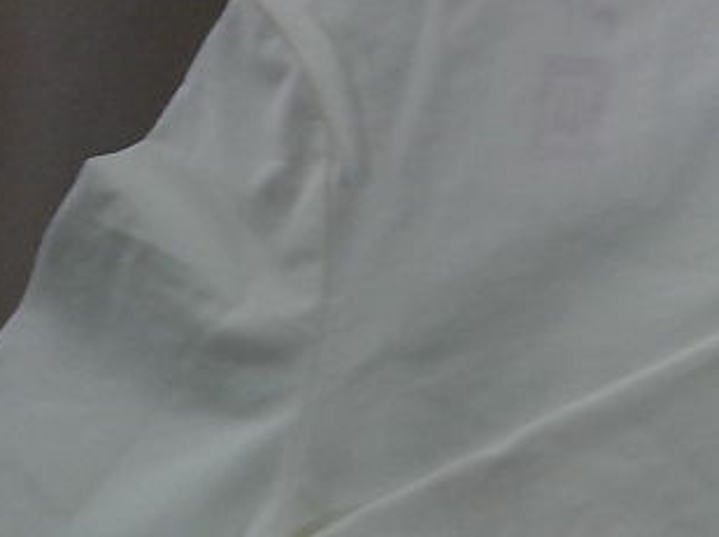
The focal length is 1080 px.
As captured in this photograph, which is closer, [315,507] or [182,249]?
[315,507]

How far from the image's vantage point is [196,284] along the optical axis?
1.110 ft

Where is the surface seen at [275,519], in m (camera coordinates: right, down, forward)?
(-0.024, 0.071, 0.314)

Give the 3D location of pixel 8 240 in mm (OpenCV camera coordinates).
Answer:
(-119, -10, 371)

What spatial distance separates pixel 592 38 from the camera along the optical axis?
0.990 feet

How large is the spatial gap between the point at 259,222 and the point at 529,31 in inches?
3.96

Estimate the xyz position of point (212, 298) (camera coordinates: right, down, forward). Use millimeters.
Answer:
(-45, 9, 335)

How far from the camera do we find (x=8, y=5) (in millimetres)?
390

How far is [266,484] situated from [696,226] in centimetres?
14.2

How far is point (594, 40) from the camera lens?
301 millimetres

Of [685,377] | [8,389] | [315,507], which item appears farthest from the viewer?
[8,389]

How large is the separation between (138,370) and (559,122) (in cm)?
15.1

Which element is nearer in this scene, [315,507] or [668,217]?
[668,217]

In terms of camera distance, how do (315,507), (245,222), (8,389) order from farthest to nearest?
1. (8,389)
2. (245,222)
3. (315,507)

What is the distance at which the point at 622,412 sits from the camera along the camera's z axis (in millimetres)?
281

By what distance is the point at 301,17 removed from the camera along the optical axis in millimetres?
340

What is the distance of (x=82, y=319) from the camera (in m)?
0.353

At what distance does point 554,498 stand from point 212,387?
0.108 meters

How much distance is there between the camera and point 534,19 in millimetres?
310

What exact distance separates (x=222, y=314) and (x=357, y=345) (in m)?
0.046

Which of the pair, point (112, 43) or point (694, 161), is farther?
point (112, 43)

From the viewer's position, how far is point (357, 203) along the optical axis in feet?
1.056

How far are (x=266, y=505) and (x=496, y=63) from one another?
0.474 feet
